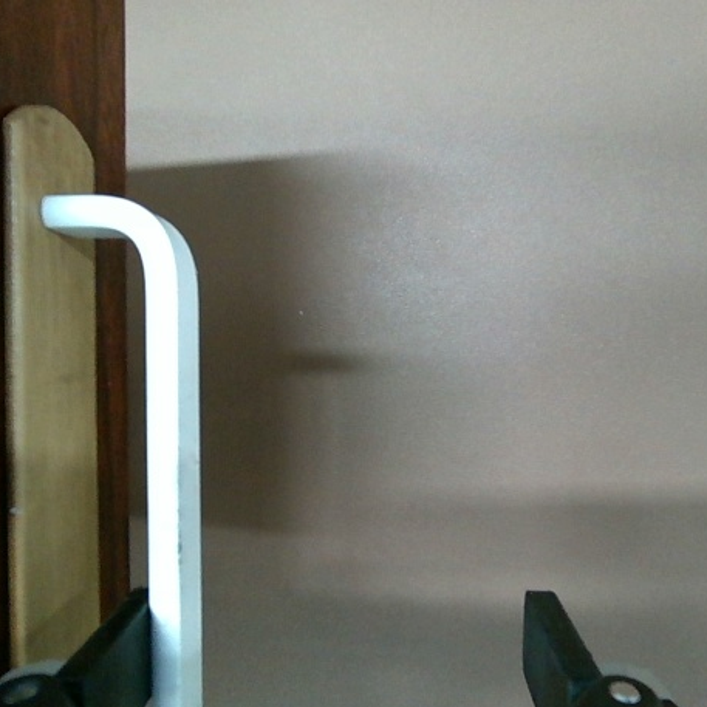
Tell me how long the brass-coloured plate is, end to end.

0.133 m

Please estimate how far the white handle at (70,215) lies from the brass-coloured plate at (50,161).

0.018 m

